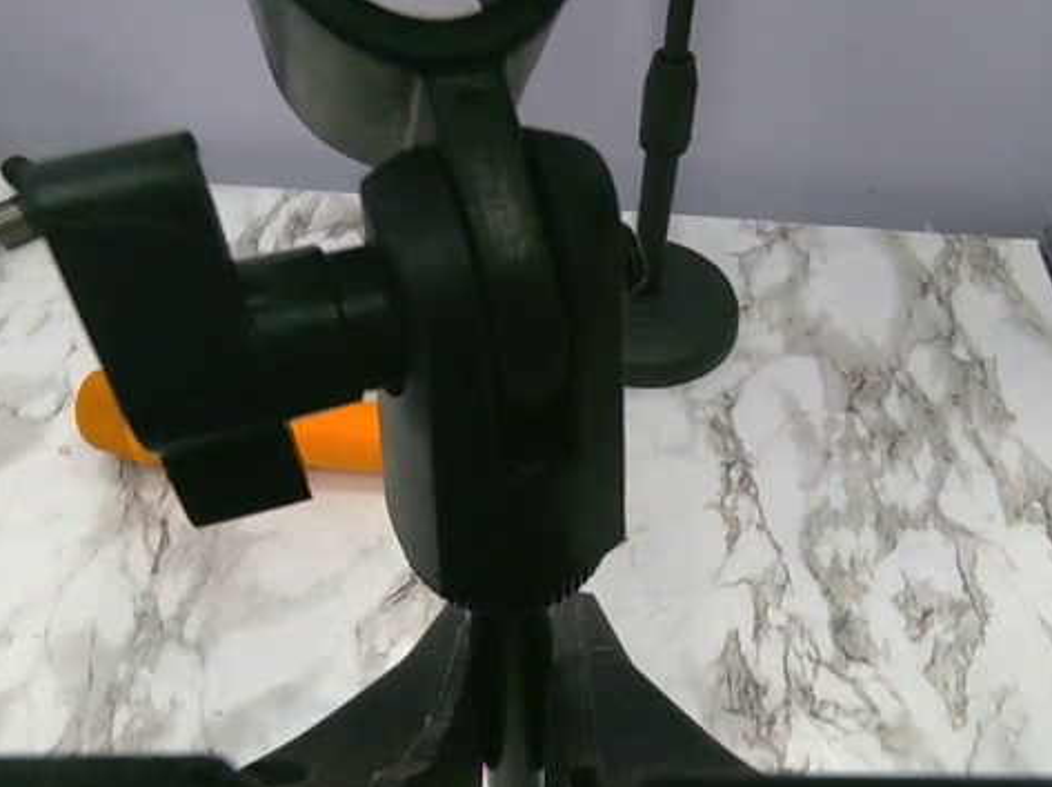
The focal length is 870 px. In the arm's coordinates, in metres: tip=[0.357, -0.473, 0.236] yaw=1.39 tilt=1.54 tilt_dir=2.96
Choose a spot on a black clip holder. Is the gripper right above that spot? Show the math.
Black clip holder: pixel (494, 341)
Going straight down, the gripper lands at: (529, 616)
Error right in the image ≈ -0.002 m
Error up in the image ≈ -0.019 m (measured parallel to the ground, though from here the point appears above the landing spot)
Image right, in the arm's axes = (cos(yaw), sin(yaw)) = (cos(1.39), sin(1.39)) = (0.180, 0.984)
Image up, in the arm's axes = (-sin(yaw), cos(yaw)) = (-0.984, 0.180)
Move = error right × image right + error up × image up = -0.002 × (0.180, 0.984) + (-0.019) × (-0.984, 0.180) = (0.018, -0.005) m
Goal = tip + move = (0.357, -0.473) + (0.018, -0.005) = (0.375, -0.478) m
Distance to move = √(0.018² + (-0.005)²) = 0.019 m
Lined up (within 0.02 m)? 0.019 < 0.02, so yes
